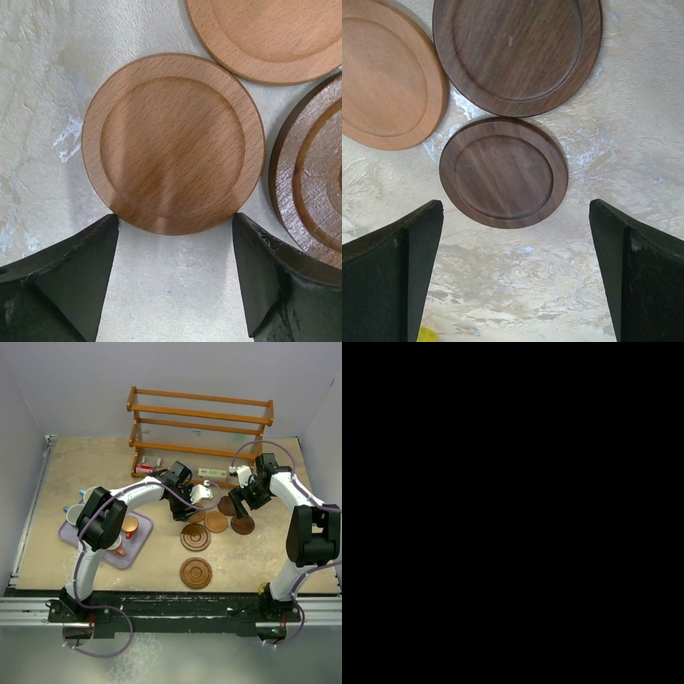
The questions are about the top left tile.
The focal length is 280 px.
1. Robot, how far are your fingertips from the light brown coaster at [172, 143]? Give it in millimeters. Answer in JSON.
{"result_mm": 42}
